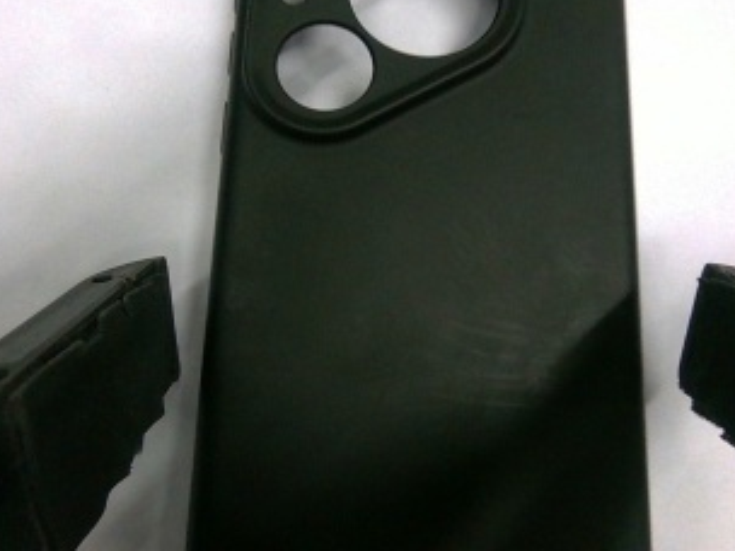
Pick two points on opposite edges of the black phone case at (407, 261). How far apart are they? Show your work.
Actual span ≈ 7.3 cm
Opposite edges: (216, 261), (634, 261)
Span in the image = 634 - 216 = 418 px
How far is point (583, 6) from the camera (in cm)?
10.3
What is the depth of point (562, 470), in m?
0.08
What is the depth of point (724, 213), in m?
0.11
